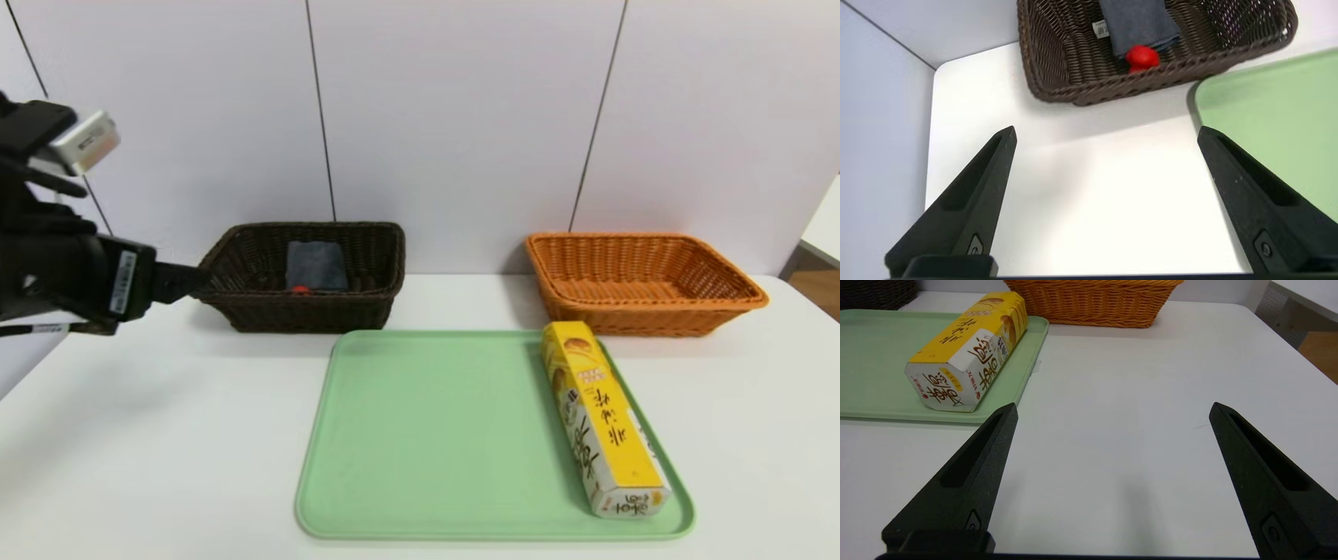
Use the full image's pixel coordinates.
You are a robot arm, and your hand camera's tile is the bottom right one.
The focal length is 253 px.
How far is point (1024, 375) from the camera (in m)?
0.312
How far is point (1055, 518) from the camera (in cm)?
19.0
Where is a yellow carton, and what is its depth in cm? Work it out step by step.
Pixel: (968, 350)
Edge pixels: (950, 324), (995, 377)
Apparent size = √((995 - 950)² + (377 - 324)²) = 70 px
Real size ≈ 7.5 cm
Depth = focal length · real size / apparent size = 253 · 7.5 / 70 = 27.1 cm
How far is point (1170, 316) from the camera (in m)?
0.497
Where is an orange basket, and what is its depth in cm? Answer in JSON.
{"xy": [1092, 301], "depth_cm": 40.7}
